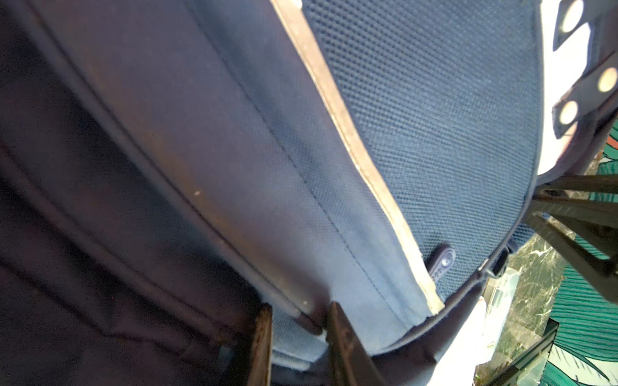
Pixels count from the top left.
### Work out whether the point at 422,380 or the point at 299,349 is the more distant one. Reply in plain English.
I think the point at 422,380.

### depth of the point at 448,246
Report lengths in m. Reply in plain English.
Maybe 0.126 m.

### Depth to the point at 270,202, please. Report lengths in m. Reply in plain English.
It's 0.078 m away.

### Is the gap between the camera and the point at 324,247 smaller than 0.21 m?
Yep

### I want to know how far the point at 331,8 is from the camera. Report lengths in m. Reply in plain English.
0.064 m.

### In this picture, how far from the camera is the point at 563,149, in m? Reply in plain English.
Roughly 0.164 m from the viewpoint.

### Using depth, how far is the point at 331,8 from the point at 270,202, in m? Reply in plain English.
About 0.058 m apart.

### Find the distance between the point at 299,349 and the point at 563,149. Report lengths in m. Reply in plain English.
roughly 0.212 m

